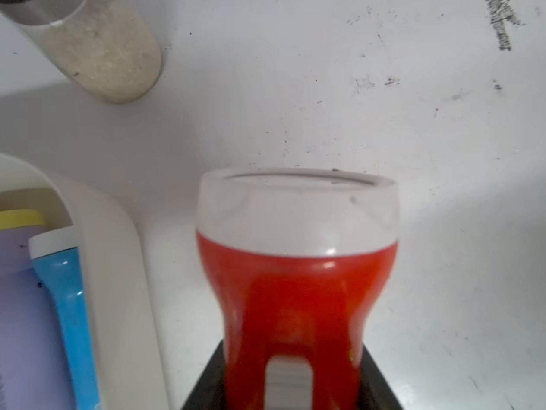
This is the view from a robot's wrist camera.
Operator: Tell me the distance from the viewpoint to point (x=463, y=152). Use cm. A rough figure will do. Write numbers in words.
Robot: twenty-one centimetres
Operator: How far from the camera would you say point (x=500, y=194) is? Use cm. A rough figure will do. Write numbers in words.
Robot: twenty-one centimetres
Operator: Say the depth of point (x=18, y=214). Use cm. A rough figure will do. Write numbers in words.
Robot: eighteen centimetres
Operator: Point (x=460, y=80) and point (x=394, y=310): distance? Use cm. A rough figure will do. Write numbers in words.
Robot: seventeen centimetres
